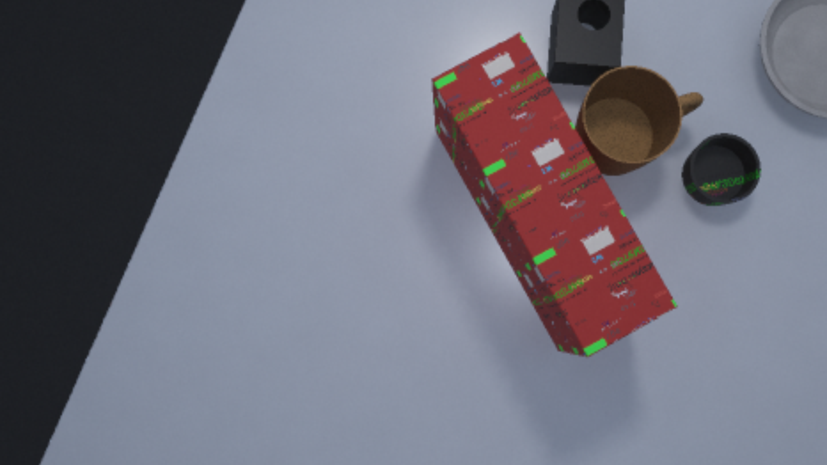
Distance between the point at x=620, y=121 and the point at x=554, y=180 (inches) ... 6.5 inches
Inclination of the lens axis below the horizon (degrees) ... 82 degrees
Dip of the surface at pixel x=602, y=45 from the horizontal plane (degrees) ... 0 degrees
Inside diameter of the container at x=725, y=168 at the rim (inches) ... 2.1 inches
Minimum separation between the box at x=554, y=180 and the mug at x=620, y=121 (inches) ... 0.9 inches
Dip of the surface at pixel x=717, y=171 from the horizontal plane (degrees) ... 0 degrees
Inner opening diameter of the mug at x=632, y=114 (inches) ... 2.9 inches
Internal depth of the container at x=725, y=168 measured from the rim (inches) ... 0.9 inches
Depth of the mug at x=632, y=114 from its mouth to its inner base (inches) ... 2.4 inches
